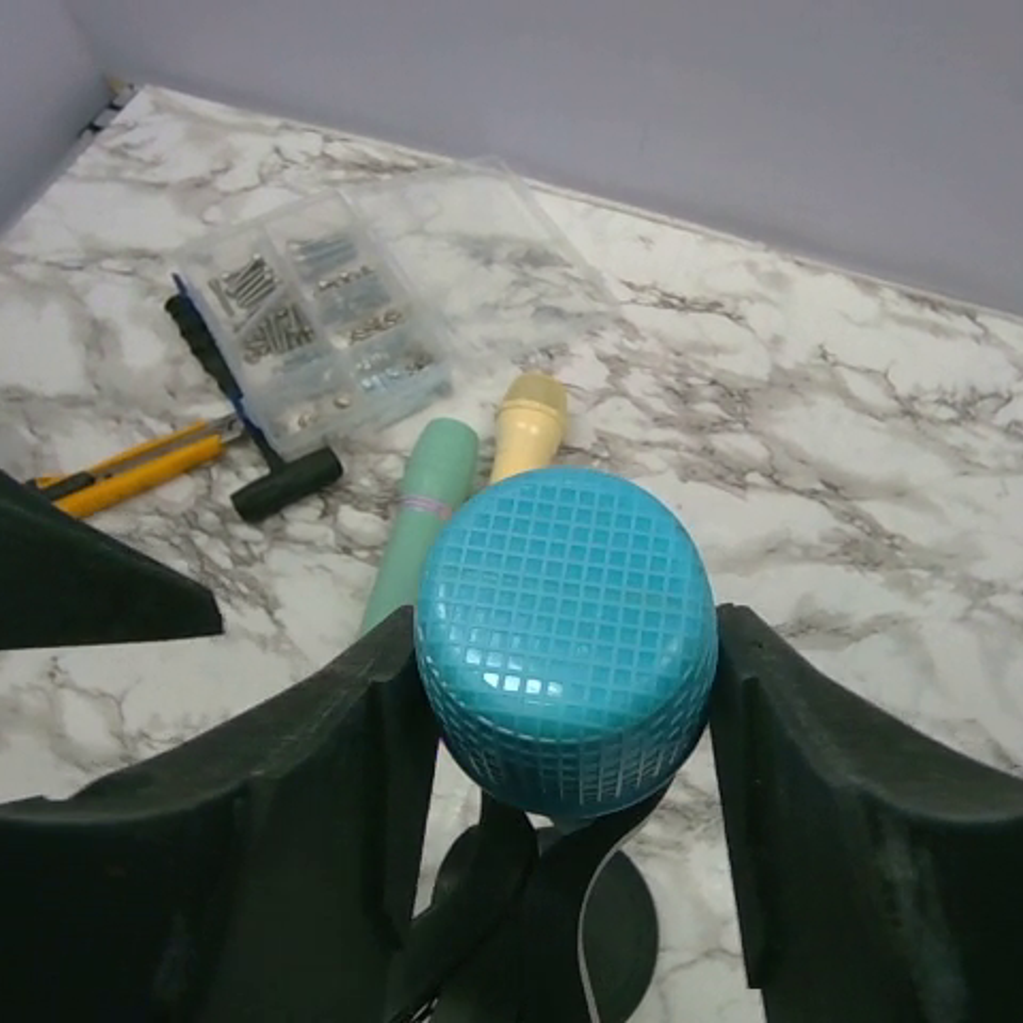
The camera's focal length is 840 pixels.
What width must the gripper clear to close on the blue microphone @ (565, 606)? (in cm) 4.2 cm or so.
